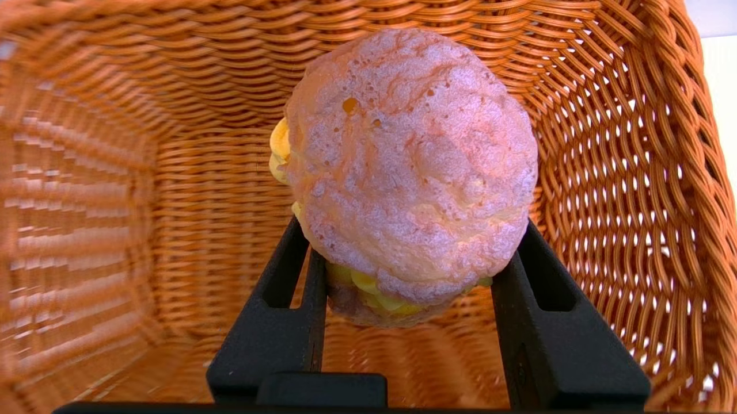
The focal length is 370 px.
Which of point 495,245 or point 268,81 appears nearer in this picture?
point 495,245

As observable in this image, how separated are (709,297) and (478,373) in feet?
0.31

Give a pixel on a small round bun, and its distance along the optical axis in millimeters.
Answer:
(412, 167), 73 millimeters

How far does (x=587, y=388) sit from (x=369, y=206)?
0.05m

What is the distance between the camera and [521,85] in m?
0.22

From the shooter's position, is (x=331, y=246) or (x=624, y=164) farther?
(x=624, y=164)

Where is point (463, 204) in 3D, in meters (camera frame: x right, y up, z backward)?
(0.018, 0.001, -0.074)

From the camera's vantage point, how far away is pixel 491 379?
0.556ft

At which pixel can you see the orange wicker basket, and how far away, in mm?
[622, 172], 177 mm

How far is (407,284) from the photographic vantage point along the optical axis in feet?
0.26

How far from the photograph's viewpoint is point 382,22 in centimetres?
17.4

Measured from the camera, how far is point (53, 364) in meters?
0.16

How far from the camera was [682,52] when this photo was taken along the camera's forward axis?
0.480ft

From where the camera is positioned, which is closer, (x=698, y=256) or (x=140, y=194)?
(x=698, y=256)

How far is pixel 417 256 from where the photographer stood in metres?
0.07

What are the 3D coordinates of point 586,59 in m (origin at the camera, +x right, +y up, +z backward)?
(0.108, 0.076, -0.187)

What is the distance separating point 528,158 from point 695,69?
0.405 feet

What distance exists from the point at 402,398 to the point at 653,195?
5.50 inches

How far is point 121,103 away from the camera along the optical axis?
0.659 ft
